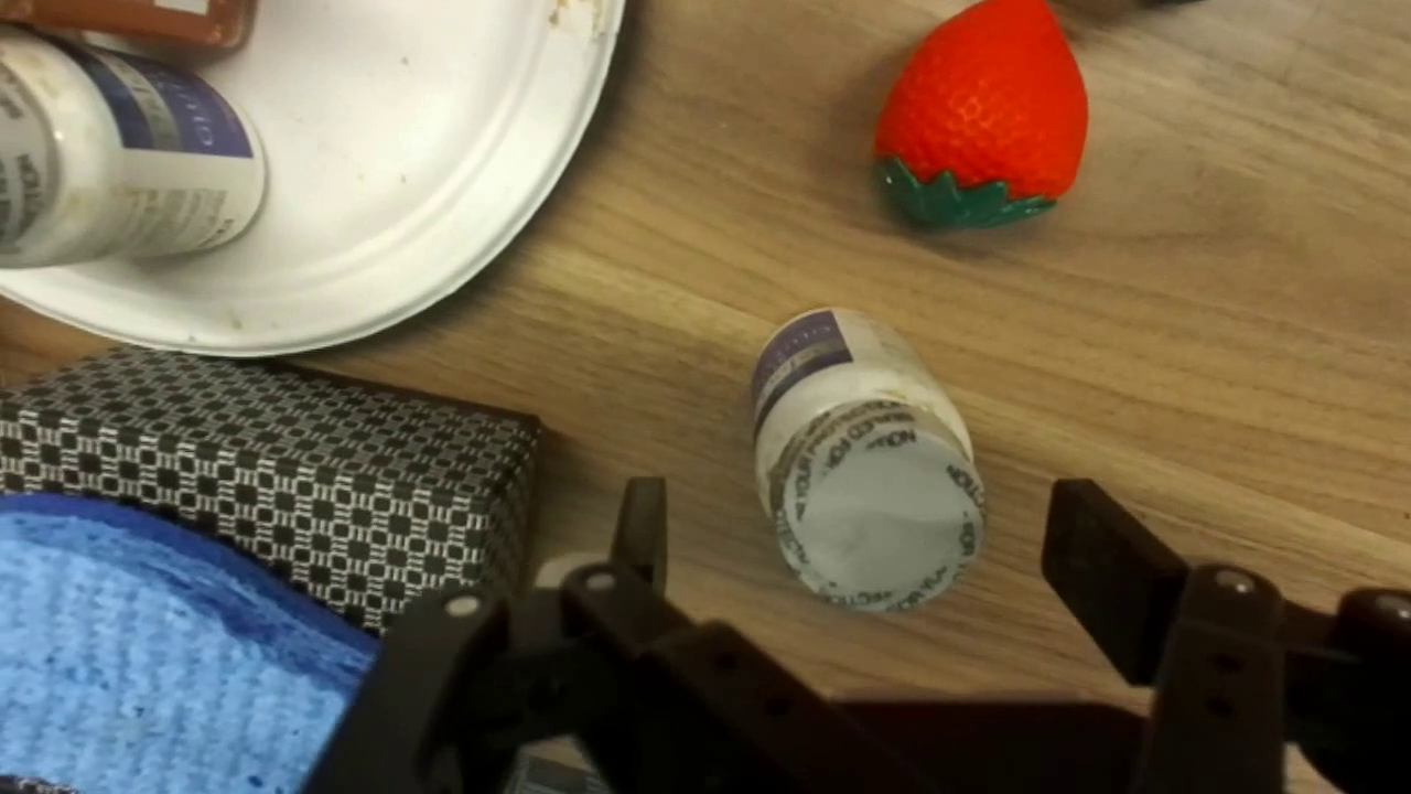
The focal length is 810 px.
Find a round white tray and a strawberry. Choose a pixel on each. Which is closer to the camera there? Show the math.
Round white tray: pixel (419, 100), depth ≈ 20.9 cm
Strawberry: pixel (982, 128), depth ≈ 16.7 cm
Comparison: 16.7 < 20.9
Closer to the camera: strawberry
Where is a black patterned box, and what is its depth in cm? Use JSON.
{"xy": [349, 478], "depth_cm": 17.9}
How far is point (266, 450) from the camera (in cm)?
18.1
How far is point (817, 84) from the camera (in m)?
0.205
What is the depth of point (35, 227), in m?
0.149
